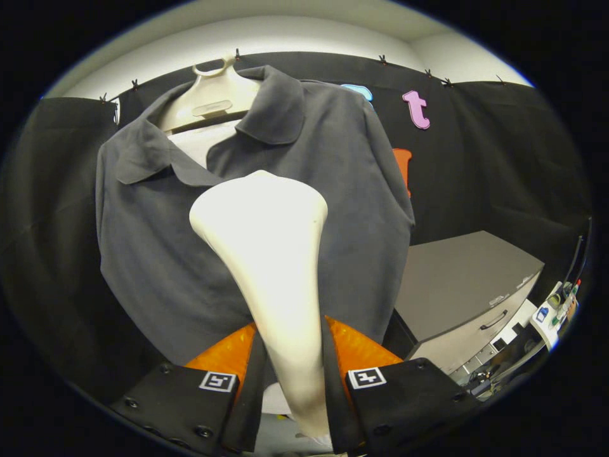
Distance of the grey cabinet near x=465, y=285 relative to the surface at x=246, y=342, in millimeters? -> 419 mm
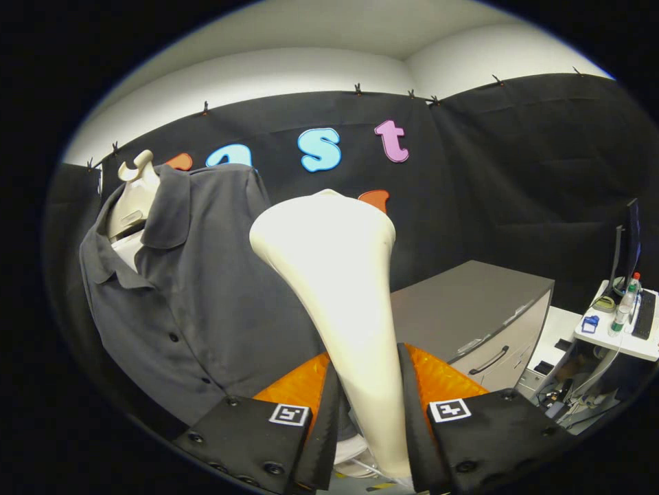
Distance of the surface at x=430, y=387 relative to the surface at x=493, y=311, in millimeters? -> 387 mm
